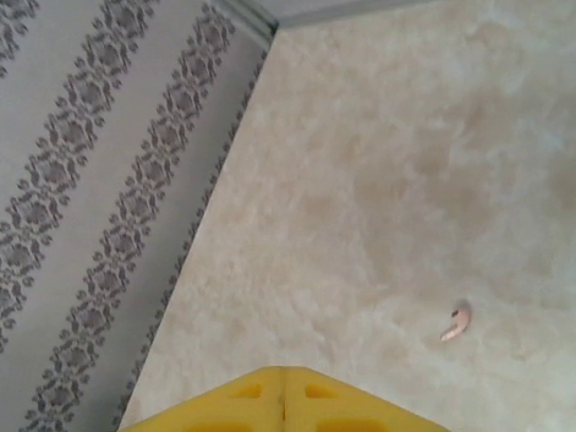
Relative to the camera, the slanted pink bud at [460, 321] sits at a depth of forty centimetres.
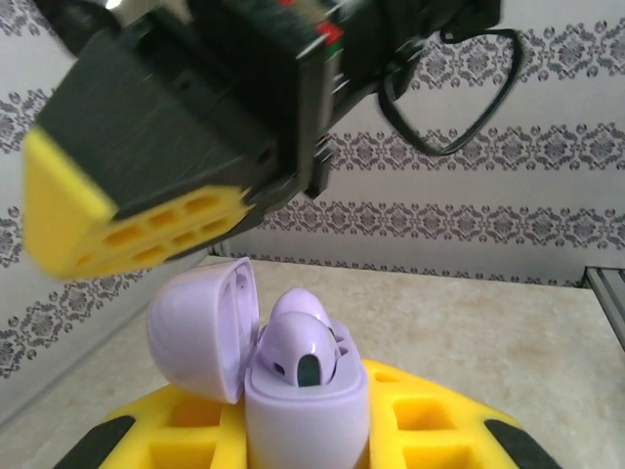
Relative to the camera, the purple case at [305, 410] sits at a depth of five centimetres.
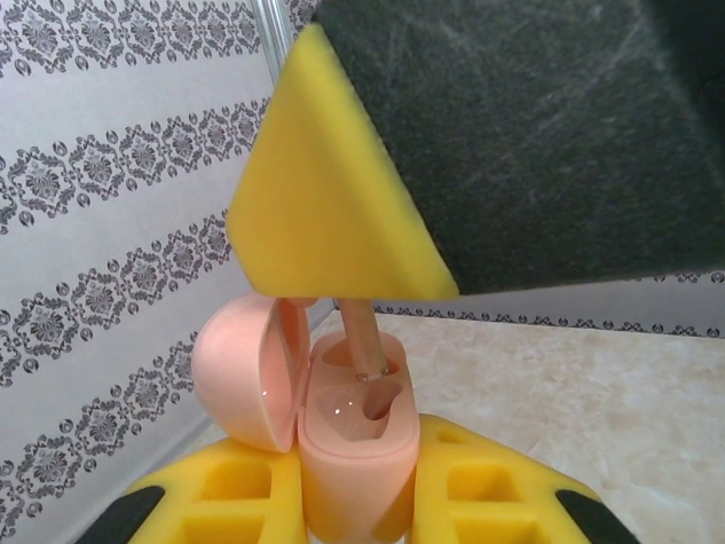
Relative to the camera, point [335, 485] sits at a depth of seven centimetres.
